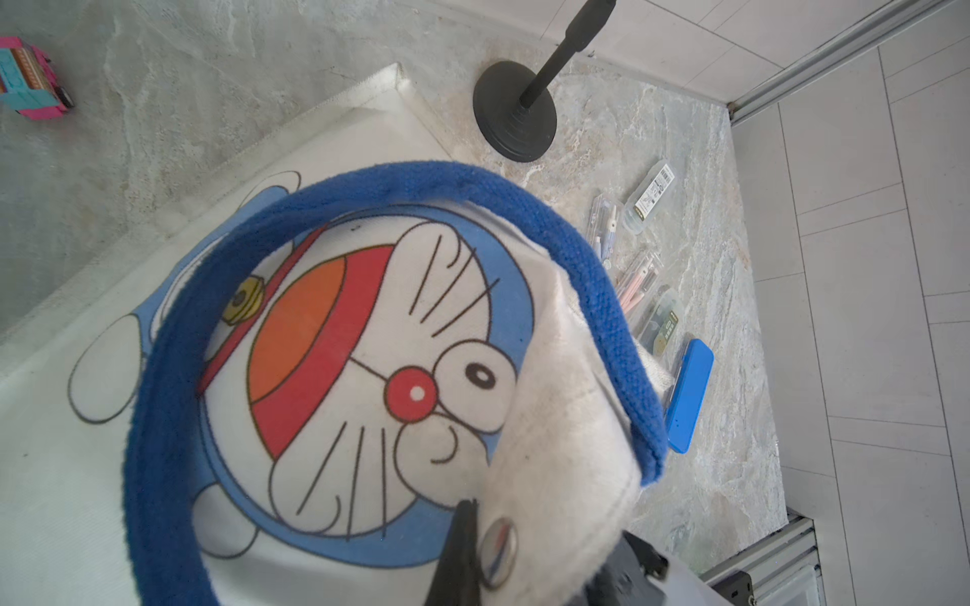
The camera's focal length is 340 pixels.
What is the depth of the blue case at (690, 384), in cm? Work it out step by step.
Real size: about 15.5 cm
Opposite edges: (672, 449), (703, 343)
Size in pixels = sqrt((703 - 672)^2 + (449 - 343)^2) = 110 px
Distance = focal length * real size / size in pixels = 340 * 15.5 / 110 = 47.9 cm
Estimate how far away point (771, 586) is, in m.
0.53
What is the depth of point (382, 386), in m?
0.12
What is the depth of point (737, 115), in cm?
63.6
